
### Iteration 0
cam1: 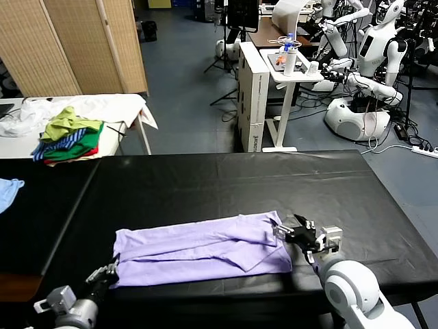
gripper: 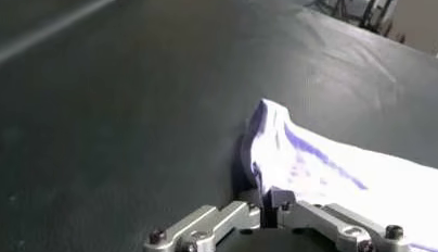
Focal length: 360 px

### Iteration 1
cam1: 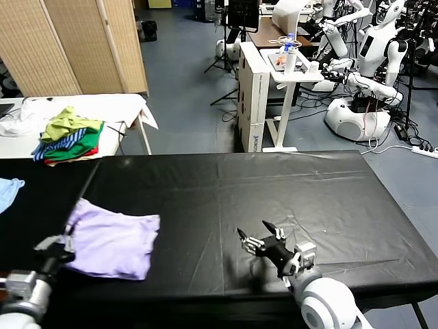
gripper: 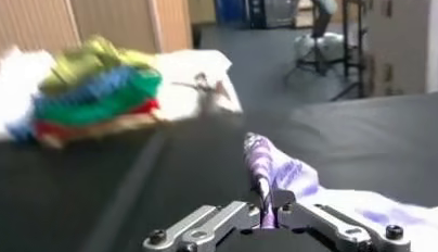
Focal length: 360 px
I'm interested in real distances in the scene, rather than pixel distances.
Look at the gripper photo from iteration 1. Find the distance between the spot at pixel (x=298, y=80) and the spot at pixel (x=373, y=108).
roughly 278.9 cm
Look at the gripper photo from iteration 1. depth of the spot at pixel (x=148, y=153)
That's 55.1 cm.
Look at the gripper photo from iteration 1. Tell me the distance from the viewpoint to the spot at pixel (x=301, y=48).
It's about 384.3 cm away.
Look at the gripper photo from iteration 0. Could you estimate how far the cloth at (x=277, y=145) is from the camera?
It's 26.8 cm away.
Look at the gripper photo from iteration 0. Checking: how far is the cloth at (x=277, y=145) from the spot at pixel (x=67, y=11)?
Estimated: 25.1 cm.
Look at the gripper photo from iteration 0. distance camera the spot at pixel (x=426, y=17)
It's 134.8 cm away.
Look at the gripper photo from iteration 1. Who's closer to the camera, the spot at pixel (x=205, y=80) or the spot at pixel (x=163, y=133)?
It's the spot at pixel (x=163, y=133).
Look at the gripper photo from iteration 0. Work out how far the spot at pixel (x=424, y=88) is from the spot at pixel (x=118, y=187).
My estimate is 41.6 cm.
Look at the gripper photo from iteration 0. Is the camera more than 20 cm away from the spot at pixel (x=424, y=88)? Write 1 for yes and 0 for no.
1
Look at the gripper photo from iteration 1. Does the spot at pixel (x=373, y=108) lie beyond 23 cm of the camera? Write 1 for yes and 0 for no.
1
